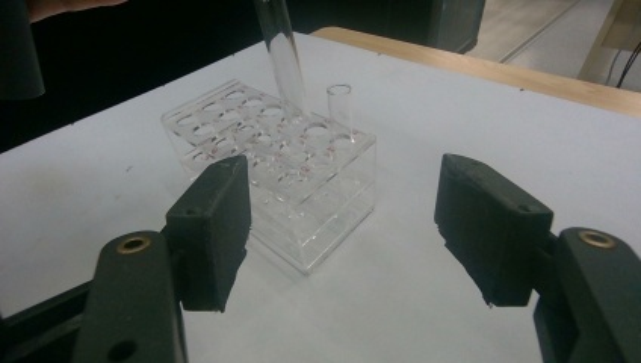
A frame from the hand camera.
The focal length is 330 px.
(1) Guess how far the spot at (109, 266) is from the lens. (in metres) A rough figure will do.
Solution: roughly 0.06 m
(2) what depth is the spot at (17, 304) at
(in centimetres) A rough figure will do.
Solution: roughly 23 cm
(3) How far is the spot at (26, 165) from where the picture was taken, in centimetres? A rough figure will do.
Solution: roughly 35 cm
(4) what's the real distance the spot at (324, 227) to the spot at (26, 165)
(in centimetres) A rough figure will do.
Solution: roughly 35 cm
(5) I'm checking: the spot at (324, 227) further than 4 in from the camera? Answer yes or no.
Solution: yes
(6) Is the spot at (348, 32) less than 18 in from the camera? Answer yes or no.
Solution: no
